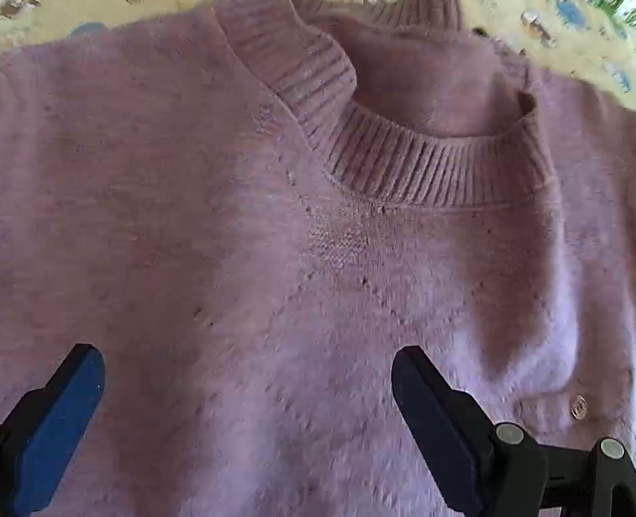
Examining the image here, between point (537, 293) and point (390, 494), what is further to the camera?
point (537, 293)

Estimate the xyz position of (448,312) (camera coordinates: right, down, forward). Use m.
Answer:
(0.047, 0.019, 0.140)

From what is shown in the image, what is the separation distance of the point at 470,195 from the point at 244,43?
0.09 meters

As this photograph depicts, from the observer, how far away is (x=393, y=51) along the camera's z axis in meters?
0.12

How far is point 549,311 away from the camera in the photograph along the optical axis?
0.447ft

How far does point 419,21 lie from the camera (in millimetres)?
127

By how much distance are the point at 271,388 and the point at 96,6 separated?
0.569 feet

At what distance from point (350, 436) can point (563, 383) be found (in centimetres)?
9.6

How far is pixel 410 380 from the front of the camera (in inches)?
4.11

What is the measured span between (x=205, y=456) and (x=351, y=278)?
69mm

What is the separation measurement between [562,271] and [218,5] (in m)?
0.16

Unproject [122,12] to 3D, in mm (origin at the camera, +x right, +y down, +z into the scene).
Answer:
(-81, -107, 138)

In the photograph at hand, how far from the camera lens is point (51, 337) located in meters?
0.10

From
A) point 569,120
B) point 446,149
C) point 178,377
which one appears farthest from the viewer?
point 569,120

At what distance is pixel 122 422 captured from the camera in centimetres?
10.1

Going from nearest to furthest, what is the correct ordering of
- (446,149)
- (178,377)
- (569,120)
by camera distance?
1. (178,377)
2. (446,149)
3. (569,120)

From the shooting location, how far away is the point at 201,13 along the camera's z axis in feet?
0.40

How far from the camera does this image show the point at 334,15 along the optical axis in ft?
0.42

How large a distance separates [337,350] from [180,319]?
1.93 inches

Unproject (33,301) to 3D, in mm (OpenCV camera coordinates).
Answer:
(-83, 14, 99)

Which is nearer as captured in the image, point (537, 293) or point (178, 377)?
point (178, 377)

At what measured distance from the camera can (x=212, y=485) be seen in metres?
0.10
